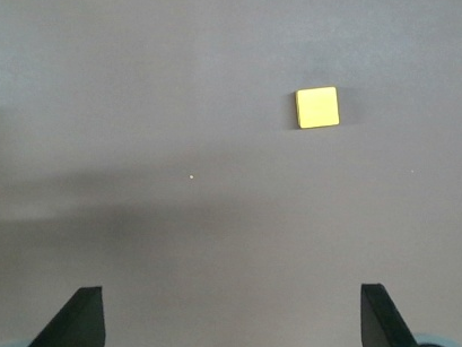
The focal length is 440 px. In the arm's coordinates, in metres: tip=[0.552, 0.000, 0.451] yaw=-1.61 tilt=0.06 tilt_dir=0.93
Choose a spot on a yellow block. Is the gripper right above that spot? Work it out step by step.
Yellow block: at (317, 104)
Where the gripper would land: (265, 149)
Offset right in the picture ≈ 0.070 m
Offset up in the picture ≈ 0.063 m
Picture right, in the arm's axes = (cos(yaw), sin(yaw)) = (cos(-1.61), sin(-1.61)) = (-0.039, -0.999)
Picture up, in the arm's axes = (-sin(yaw), cos(yaw)) = (0.999, -0.039)
Move = offset right × picture right + offset up × picture up = 0.070 × (-0.039, -0.999) + 0.063 × (0.999, -0.039) = (0.060, -0.072) m
New position = tip + move = (0.552, 0.000) + (0.060, -0.072) = (0.612, -0.072) m
Length of the move = √(0.060² + (-0.072)²) = 0.094 m
Lined up (within 0.02 m)? 0.094 ≥ 0.02, so no
